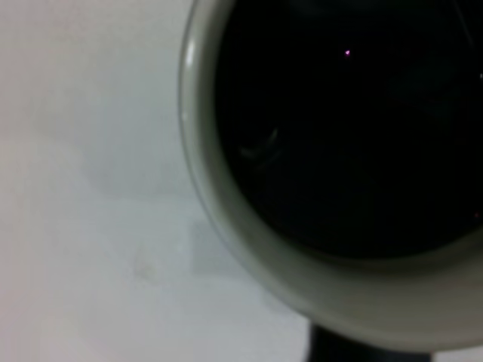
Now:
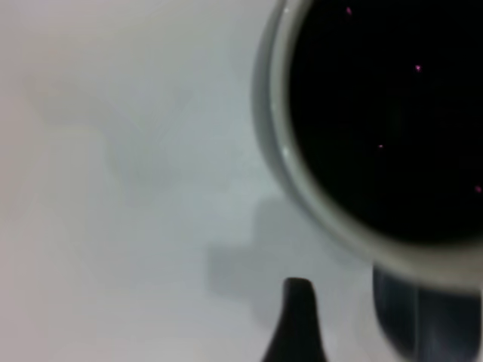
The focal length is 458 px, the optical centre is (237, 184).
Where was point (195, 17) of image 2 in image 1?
out of view
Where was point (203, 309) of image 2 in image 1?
out of view
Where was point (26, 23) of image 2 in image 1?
out of view
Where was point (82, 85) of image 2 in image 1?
out of view
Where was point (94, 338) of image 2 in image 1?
out of view
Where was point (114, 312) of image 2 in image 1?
out of view
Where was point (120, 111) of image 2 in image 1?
out of view
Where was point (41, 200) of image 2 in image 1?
out of view
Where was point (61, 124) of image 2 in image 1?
out of view
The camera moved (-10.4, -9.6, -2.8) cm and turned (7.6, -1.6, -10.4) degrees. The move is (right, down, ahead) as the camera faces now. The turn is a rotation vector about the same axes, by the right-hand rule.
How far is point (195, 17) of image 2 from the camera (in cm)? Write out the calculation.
In image 1: out of view, so can't triangulate
Depth ≈ 19.9 cm
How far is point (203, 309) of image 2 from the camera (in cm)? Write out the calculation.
In image 1: out of view, so can't triangulate
Depth ≈ 21.7 cm
